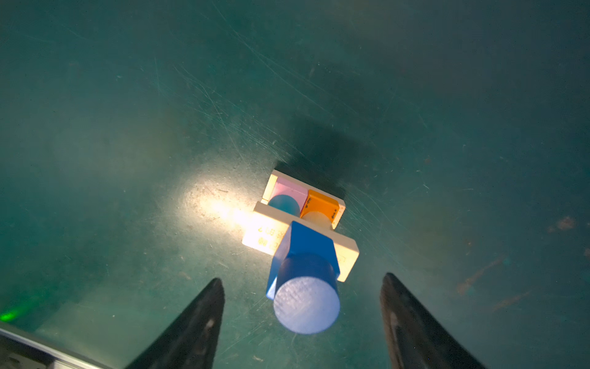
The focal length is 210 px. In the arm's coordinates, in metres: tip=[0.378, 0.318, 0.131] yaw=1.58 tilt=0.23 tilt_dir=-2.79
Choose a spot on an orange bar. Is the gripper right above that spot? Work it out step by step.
Orange bar: pixel (320, 203)
Spot straight below the gripper: (295, 287)
Gap right in the picture ~ 0.015 m
Gap up in the picture ~ 0.002 m
Picture right, in the arm's axes = (cos(yaw), sin(yaw)) = (cos(1.58), sin(1.58)) = (-0.009, 1.000)
Picture up, in the arm's axes = (-sin(yaw), cos(yaw)) = (-1.000, -0.009)
Move = gap right * picture right + gap up * picture up = 0.015 * (-0.009, 1.000) + 0.002 * (-1.000, -0.009) = (-0.002, 0.015) m
New position = tip + move = (0.378, 0.318) + (-0.002, 0.015) = (0.376, 0.333) m
Distance to move = sqrt((-0.002)**2 + 0.015**2) = 0.015 m
Lined up (within 0.02 m)? 0.015 < 0.02, so yes
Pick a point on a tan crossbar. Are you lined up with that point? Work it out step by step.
Tan crossbar: pixel (265, 234)
Spot straight below the gripper: (295, 287)
Gap right in the picture ~ -0.021 m
Gap up in the picture ~ 0.003 m
Picture right, in the arm's axes = (cos(yaw), sin(yaw)) = (cos(1.58), sin(1.58)) = (-0.009, 1.000)
Picture up, in the arm's axes = (-sin(yaw), cos(yaw)) = (-1.000, -0.009)
Move = gap right * picture right + gap up * picture up = -0.021 * (-0.009, 1.000) + 0.003 * (-1.000, -0.009) = (-0.003, -0.021) m
New position = tip + move = (0.378, 0.318) + (-0.003, -0.021) = (0.375, 0.297) m
Distance to move = sqrt((-0.003)**2 + (-0.021)**2) = 0.021 m
Lined up (within 0.02 m)? 0.021 >= 0.02, so no
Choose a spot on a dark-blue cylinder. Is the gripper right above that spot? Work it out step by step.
Dark-blue cylinder: pixel (306, 303)
Spot straight below the gripper: (295, 287)
Gap right in the picture ~ 0.006 m
Gap up in the picture ~ 0.006 m, ignoring height (the point only appears below the landing spot because of the viewpoint)
Picture right, in the arm's axes = (cos(yaw), sin(yaw)) = (cos(1.58), sin(1.58)) = (-0.009, 1.000)
Picture up, in the arm's axes = (-sin(yaw), cos(yaw)) = (-1.000, -0.009)
Move = gap right * picture right + gap up * picture up = 0.006 * (-0.009, 1.000) + 0.006 * (-1.000, -0.009) = (-0.006, 0.006) m
New position = tip + move = (0.378, 0.318) + (-0.006, 0.006) = (0.372, 0.324) m
Distance to move = sqrt((-0.006)**2 + 0.006**2) = 0.008 m
Lined up (within 0.02 m)? 0.008 < 0.02, so yes
